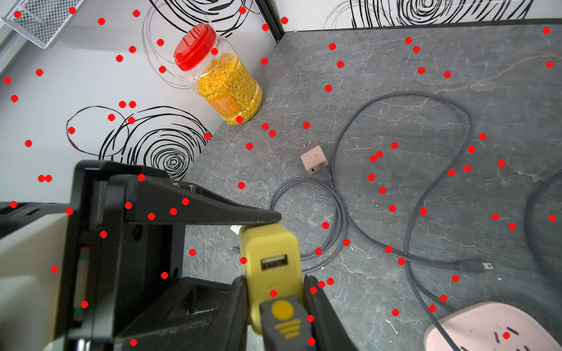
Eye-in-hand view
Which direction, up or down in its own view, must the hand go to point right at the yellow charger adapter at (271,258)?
up
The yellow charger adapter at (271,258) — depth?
8.7cm
